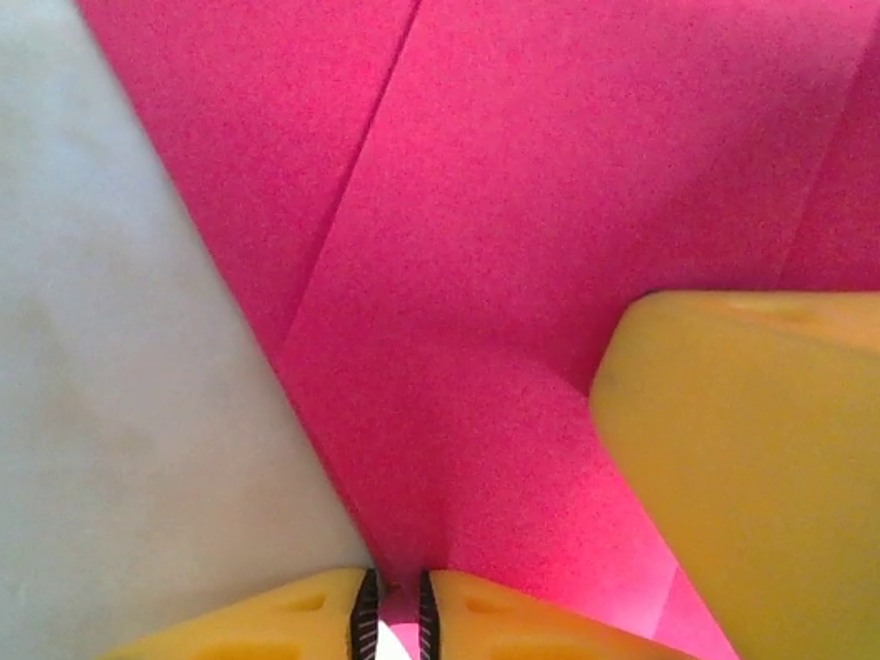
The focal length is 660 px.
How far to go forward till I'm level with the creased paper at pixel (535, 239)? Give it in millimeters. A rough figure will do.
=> 7 mm.
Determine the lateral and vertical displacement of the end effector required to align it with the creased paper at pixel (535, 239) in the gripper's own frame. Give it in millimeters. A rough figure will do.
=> Right: 16 mm and up: 51 mm.
